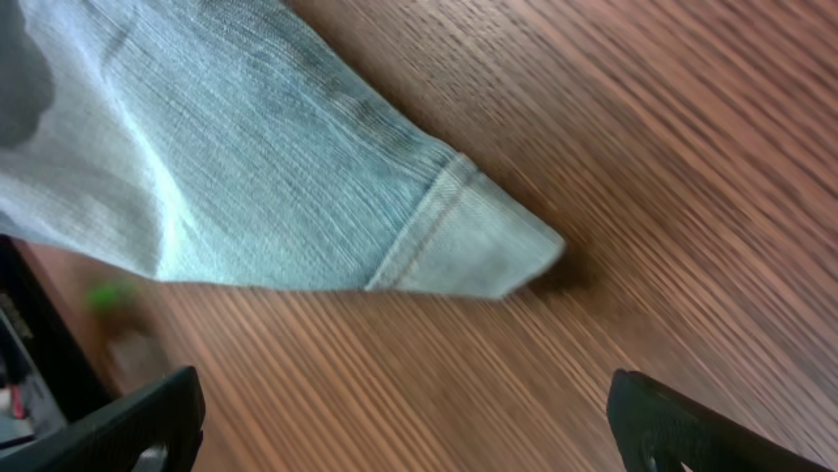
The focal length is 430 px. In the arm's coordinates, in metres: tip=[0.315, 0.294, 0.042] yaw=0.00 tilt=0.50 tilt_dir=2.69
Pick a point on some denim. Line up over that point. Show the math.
Denim: pixel (214, 163)
Going straight down, the gripper lands at: (487, 308)
Offset right in the picture ≈ -0.113 m
Offset up in the picture ≈ 0.046 m
Picture right, in the arm's axes = (cos(yaw), sin(yaw)) = (cos(0.00), sin(0.00)) = (1.000, 0.000)
Picture up, in the arm's axes = (-sin(yaw), cos(yaw)) = (0.000, 1.000)
Move = offset right × picture right + offset up × picture up = -0.113 × (1.000, 0.000) + 0.046 × (0.000, 1.000) = (-0.113, 0.046) m
Goal = tip + move = (0.315, 0.294) + (-0.113, 0.046) = (0.202, 0.340) m
Length of the move = √((-0.113)² + 0.046²) = 0.122 m
Lined up before the move (within 0.02 m)? 0.122 ≥ 0.02, so no
